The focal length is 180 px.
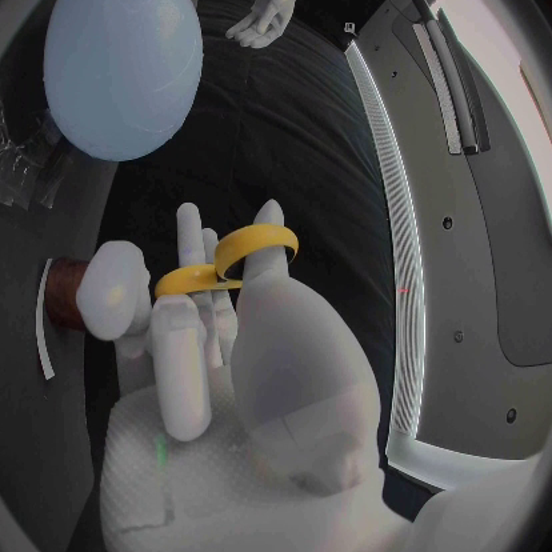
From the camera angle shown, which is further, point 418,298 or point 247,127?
point 418,298

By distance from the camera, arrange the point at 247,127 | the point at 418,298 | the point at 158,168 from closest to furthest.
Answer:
the point at 158,168 < the point at 247,127 < the point at 418,298

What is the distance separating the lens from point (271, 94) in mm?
956

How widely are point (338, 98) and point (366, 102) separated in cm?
55.7

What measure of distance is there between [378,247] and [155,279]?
132.9 centimetres

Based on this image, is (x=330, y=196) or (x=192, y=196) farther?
(x=330, y=196)

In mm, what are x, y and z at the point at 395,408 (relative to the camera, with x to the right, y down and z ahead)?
(921, 787, 1057)

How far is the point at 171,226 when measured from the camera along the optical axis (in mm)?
594

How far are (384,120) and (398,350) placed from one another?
1.723m

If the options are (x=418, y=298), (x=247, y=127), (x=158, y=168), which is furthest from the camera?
(x=418, y=298)

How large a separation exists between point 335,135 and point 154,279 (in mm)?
1405

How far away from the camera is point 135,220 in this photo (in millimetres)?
530

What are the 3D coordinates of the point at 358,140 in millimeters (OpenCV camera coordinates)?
(746, -951, 1340)

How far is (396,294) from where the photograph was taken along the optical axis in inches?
48.37

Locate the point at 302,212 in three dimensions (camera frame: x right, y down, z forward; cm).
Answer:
(13.5, -25.7, 88.9)

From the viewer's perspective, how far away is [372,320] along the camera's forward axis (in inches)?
41.02

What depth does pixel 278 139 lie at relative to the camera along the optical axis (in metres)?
0.903

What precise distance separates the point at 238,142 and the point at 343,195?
0.695 m

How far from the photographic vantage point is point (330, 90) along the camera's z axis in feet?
4.393

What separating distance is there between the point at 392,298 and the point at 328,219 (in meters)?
0.716

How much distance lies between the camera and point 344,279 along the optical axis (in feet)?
3.156

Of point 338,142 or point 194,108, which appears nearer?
point 194,108

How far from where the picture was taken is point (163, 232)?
57.8cm
